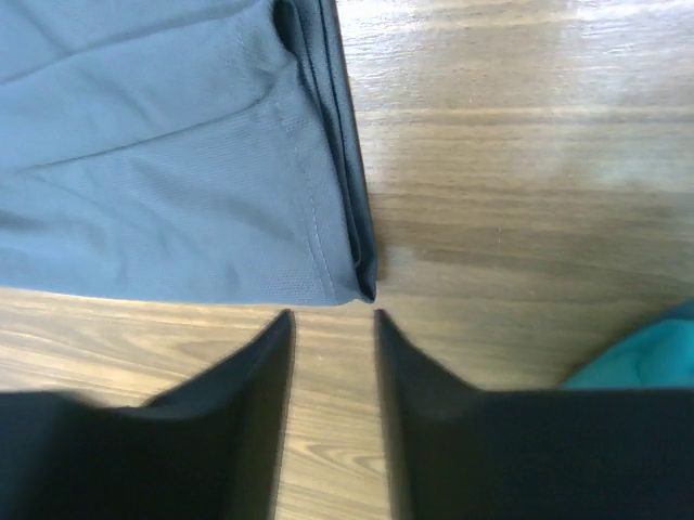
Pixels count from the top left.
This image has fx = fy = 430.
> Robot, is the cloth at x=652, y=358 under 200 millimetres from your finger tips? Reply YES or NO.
YES
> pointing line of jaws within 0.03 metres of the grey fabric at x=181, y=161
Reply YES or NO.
NO
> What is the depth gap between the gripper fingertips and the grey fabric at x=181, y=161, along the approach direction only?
6.7 centimetres
